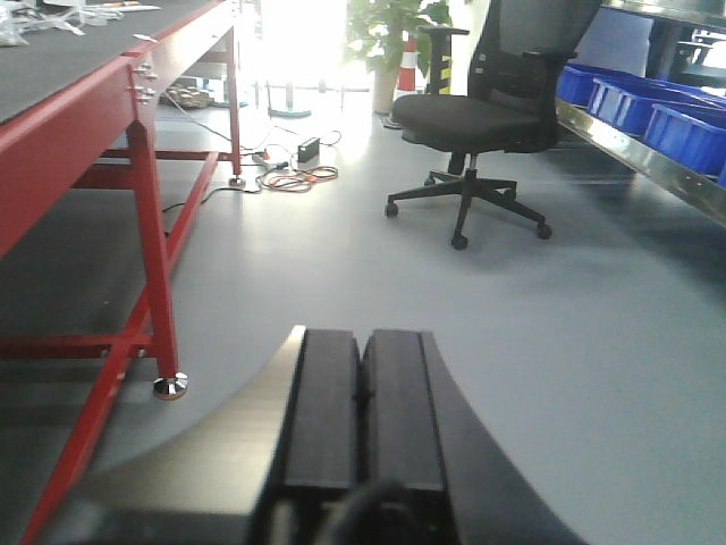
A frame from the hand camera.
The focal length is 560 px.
I'd like the distance from the camera to the spot at pixel (199, 266). Report lengths in m. Just the number.
1.91
Tell me whether the spot at pixel (264, 500) is closer to the camera than the spot at pixel (676, 294). True or false?
true
What is the direct line distance between the spot at pixel (154, 307) and the spot at pixel (199, 266), in m? Just the number.
0.49
